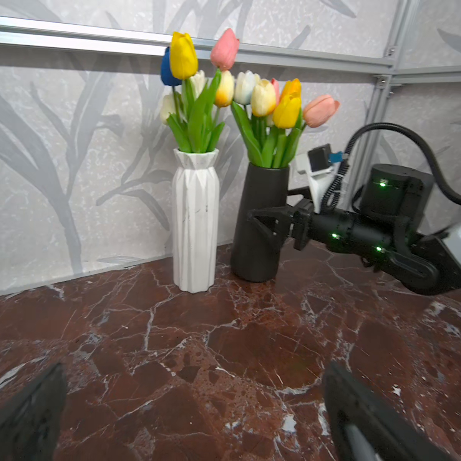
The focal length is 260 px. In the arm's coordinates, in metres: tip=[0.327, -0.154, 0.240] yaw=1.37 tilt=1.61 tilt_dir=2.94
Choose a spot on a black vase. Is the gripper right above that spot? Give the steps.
Black vase: pixel (265, 188)
Spot straight below the gripper: below the image
Error right in the image ≈ 0.128 m
Error up in the image ≈ 0.361 m
Image right, in the arm's axes = (cos(yaw), sin(yaw)) = (cos(1.37), sin(1.37)) = (0.199, 0.980)
Image up, in the arm's axes = (-sin(yaw), cos(yaw)) = (-0.980, 0.199)
Move = error right · image right + error up · image up = 0.128 · (0.199, 0.980) + 0.361 · (-0.980, 0.199) = (-0.328, 0.197) m
Goal = tip + move = (0.327, -0.154) + (-0.328, 0.197) = (-0.001, 0.043) m
Distance to move = √((-0.328)² + 0.197²) = 0.383 m
Lined up (within 0.02 m)? 0.383 ≥ 0.02, so no
